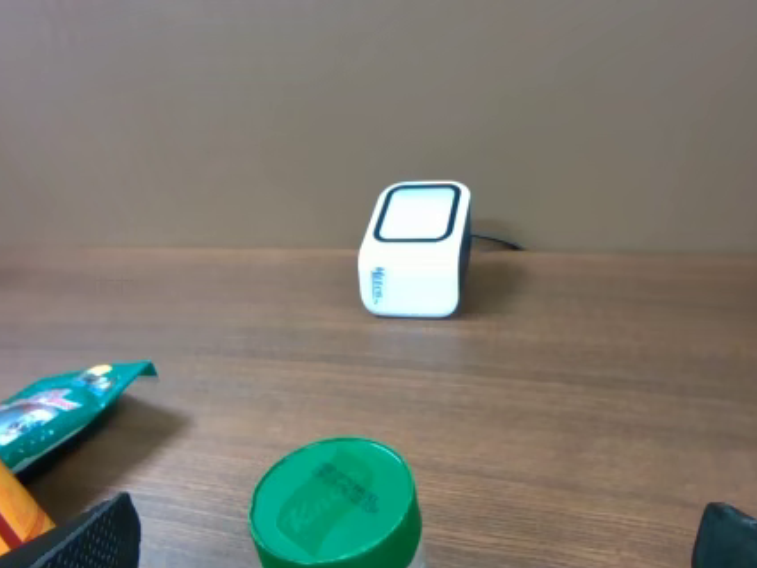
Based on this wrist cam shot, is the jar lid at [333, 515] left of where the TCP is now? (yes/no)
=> Yes.
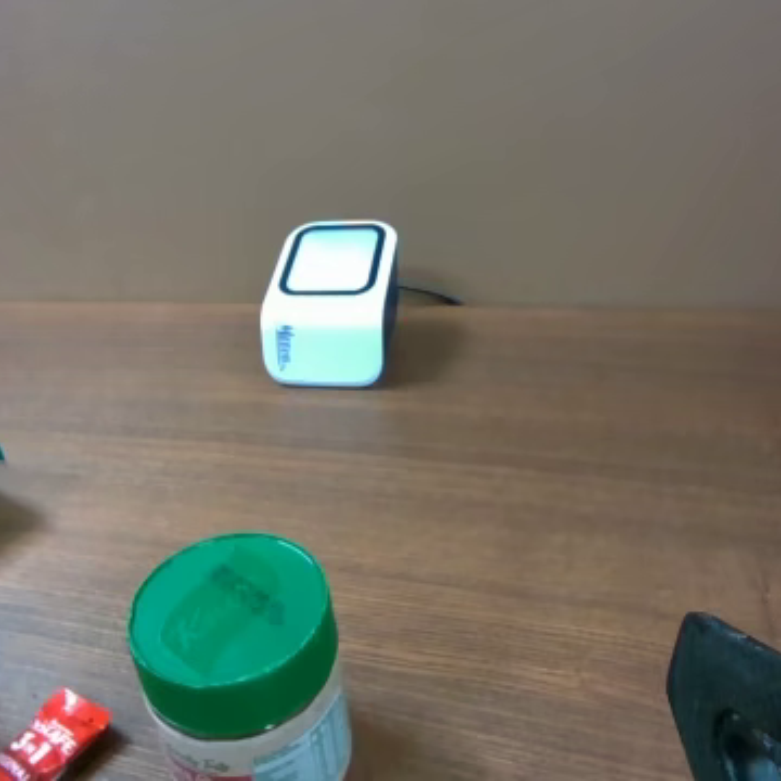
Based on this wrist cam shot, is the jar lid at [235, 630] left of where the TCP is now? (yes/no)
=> Yes.
